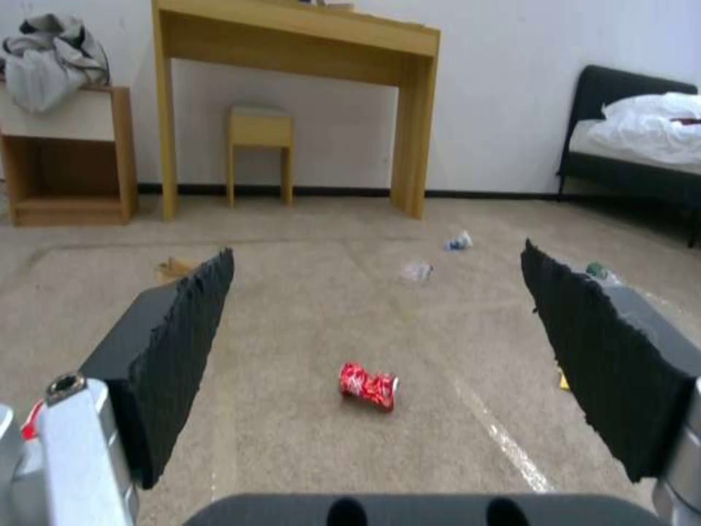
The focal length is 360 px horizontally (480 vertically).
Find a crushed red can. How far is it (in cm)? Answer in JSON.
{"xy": [373, 388], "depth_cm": 77.1}
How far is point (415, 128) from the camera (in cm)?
208.9
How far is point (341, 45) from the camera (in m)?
2.087
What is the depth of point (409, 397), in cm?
82.3
